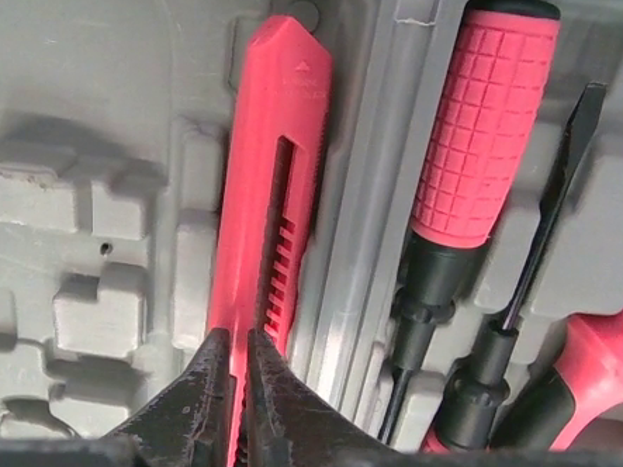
To get to the red utility knife at x=274, y=152 in this view, which way must the red-grip screwdriver at x=488, y=123 slide, left or right?
[A] left [B] right
Answer: A
Which direction in the image should the thin black-shafted screwdriver at x=556, y=193 move to be in line with the gripper? Select right or left.
[A] right [B] left
Answer: B
